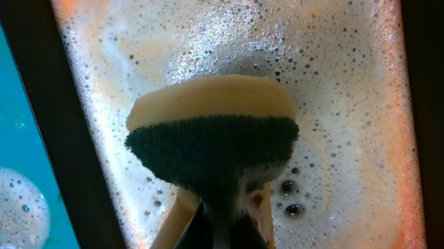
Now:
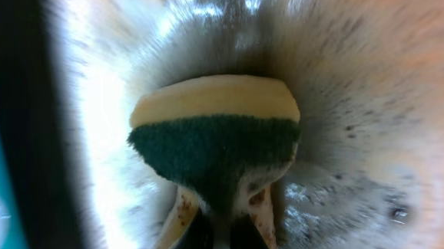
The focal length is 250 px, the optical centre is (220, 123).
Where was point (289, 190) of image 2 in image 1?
hidden
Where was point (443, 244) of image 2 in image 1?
[389, 146]
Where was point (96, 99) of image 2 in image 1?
[96, 92]
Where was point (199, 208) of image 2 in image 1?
on the gripper
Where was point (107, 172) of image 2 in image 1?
[114, 147]
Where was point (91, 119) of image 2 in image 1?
[95, 108]
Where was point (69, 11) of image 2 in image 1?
[67, 33]
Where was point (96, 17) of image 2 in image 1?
[86, 33]
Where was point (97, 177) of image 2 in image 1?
[107, 153]
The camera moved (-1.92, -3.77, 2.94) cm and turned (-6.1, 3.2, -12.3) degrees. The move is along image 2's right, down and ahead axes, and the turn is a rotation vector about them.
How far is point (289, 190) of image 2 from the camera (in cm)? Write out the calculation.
In image 1: hidden, so can't triangulate
Estimated depth ≈ 10.8 cm
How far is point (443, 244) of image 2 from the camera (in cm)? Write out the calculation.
In image 1: (389, 146)
Lens distortion: small
With the camera's turn undone = (389, 146) rotated by (6.1, -3.2, 12.3) degrees = (362, 152)
Disparity in y = 152 - 244 = -92 px
Pixels from centre = 152 - 123 = 29 px
Depth = (focal length * move down - pixels from centre * move ahead) / disparity = (250 * (-3.77) - 29 * 2.94) / (-92) = (-942.5 - 85.26) / (-92) = -1027.76 / (-92) = 11.2 cm
